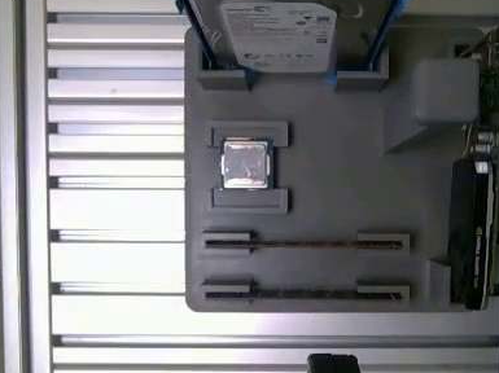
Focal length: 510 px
Let's figure out how wide the small square silver processor chip at (245, 157) is.
3.5 cm

